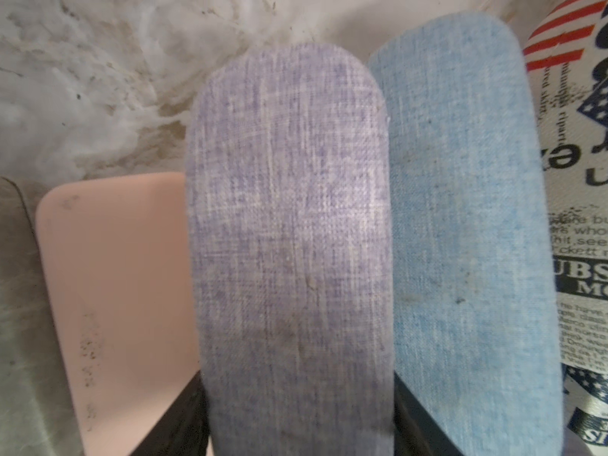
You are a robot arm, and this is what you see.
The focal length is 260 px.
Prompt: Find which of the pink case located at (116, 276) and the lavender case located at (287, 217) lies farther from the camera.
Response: The pink case is further.

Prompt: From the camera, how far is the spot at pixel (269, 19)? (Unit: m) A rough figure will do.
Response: The camera is 0.13 m from the spot at pixel (269, 19).

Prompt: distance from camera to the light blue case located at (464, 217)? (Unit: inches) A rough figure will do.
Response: About 3 in.

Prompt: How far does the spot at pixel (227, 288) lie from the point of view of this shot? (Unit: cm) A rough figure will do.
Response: The camera is 7 cm from the spot at pixel (227, 288).

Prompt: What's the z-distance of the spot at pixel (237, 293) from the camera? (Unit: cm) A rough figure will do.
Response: Around 7 cm.

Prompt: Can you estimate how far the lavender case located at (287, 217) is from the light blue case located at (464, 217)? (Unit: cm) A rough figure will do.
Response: About 6 cm.

